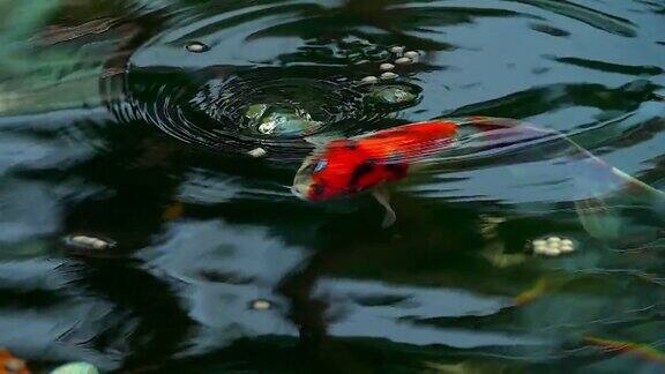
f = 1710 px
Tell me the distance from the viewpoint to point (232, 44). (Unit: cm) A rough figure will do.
306 cm
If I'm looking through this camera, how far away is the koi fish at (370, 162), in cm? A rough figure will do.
262 cm
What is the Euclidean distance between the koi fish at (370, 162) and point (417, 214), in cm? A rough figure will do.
13 cm
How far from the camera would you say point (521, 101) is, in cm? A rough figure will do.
281 cm
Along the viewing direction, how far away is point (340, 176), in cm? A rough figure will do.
258 cm
